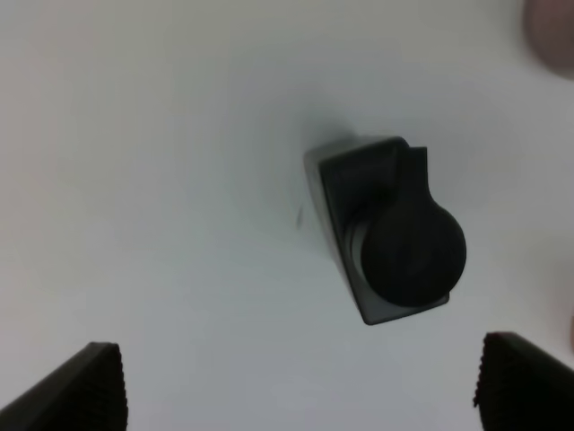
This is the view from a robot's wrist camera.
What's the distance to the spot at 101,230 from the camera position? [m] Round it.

0.28

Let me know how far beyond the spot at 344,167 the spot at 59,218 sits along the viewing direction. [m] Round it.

0.09

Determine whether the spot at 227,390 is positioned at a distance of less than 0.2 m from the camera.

no

